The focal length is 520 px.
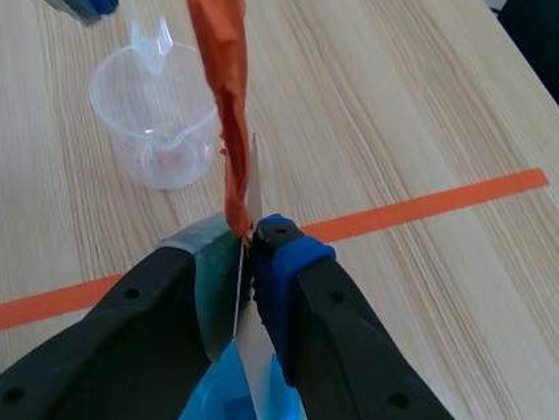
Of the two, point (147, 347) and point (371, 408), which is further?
point (147, 347)

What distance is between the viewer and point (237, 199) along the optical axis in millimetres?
103

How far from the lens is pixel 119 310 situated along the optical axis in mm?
82

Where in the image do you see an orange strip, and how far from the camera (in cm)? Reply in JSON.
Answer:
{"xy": [223, 82], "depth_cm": 8.3}

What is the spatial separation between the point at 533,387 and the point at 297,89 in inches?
12.97

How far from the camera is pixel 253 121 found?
1.585ft

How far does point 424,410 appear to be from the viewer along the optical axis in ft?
0.207

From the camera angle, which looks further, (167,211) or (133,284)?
(167,211)

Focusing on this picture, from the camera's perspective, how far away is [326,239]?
0.424 metres

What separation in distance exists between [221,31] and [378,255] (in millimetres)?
360

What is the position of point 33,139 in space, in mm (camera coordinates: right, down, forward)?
(-213, -61, 457)

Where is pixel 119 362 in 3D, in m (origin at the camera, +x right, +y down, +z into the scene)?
(-0.024, 0.023, 0.078)

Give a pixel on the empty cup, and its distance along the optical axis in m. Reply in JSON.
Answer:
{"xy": [152, 113], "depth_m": 0.476}

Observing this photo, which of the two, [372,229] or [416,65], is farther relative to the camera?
[416,65]

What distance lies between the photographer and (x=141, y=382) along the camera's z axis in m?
0.084

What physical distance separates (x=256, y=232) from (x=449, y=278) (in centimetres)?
33.6

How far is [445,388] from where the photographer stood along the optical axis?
1.215ft

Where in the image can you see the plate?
(253,361)

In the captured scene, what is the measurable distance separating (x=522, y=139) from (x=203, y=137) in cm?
30.8

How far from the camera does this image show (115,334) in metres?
0.077
